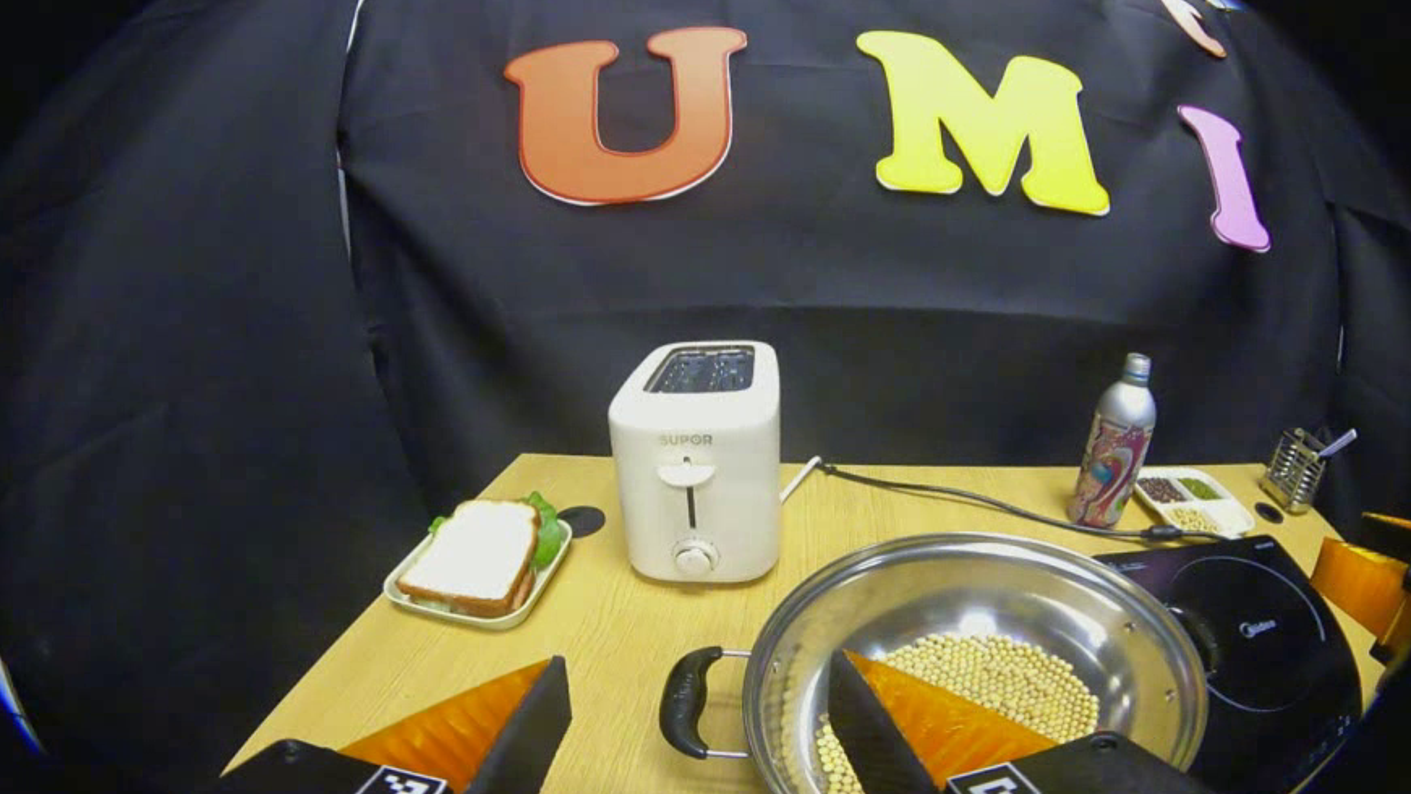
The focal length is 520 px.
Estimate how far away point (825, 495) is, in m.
0.50
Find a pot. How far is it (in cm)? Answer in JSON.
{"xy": [1018, 589], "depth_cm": 28.8}
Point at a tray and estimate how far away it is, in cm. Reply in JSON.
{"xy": [413, 605], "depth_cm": 33.2}
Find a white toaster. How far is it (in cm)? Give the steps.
Location: (694, 405)
Edges: (617, 463), (780, 460)
Apparent span = √((780 − 617)² + (463 − 460)²) = 163 px
Physical span ≈ 11.1 cm
Depth = focal length × physical span ÷ apparent span = 520 × 11.1 ÷ 163 = 35.4 cm
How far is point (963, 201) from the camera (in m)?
0.52
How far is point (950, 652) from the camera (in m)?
0.28
